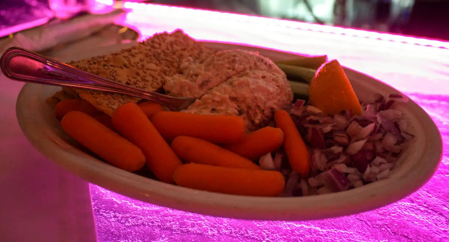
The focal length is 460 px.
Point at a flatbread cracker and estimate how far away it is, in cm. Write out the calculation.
Position in the image: (139, 66)
Edge pixels: (76, 91), (200, 43)
Apparent size = √((200 − 76)² + (91 − 43)²) = 133 px
True size ≈ 9.9 cm
Distance from the camera = focal length × true size ÷ apparent size = 460 × 9.9 ÷ 133 = 34.2 cm
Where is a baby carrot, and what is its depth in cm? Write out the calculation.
Position in the image: (230, 180)
Edge pixels: (173, 175), (284, 185)
Apparent size = √((284 − 173)² + (185 − 175)²) = 111 px
True size ≈ 5.9 cm
Distance from the camera = focal length × true size ÷ apparent size = 460 × 5.9 ÷ 111 = 24.5 cm
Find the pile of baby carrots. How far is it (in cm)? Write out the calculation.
Position in the image: (186, 145)
Edge pixels: (60, 122), (308, 167)
Apparent size = √((308 − 60)² + (167 − 122)²) = 252 px
True size ≈ 15.0 cm
Distance from the camera = focal length × true size ÷ apparent size = 460 × 15.0 ÷ 252 = 27.4 cm
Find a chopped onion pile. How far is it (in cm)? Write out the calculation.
Position in the image: (344, 147)
Edge pixels: (262, 168), (408, 122)
Apparent size = √((408 − 262)² + (168 − 122)²) = 153 px
True size ≈ 9.5 cm
Distance from the camera = focal length × true size ÷ apparent size = 460 × 9.5 ÷ 153 = 28.6 cm
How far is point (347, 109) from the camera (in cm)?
31.1
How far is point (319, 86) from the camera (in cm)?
32.3
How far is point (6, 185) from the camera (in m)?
0.28
